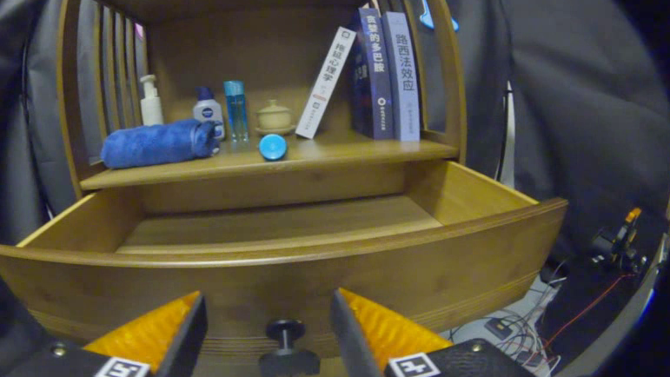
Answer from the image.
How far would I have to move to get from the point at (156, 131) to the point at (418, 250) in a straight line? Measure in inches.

About 14.6 inches apart.

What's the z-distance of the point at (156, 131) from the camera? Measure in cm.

Somewhere near 33.5 centimetres.

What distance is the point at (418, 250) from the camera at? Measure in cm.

Approximately 15.1 centimetres.

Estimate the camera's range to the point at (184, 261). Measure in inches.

The depth is 4.9 inches.

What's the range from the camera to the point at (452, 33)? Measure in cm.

Estimated at 31.9 centimetres.

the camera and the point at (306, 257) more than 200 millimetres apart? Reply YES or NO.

NO

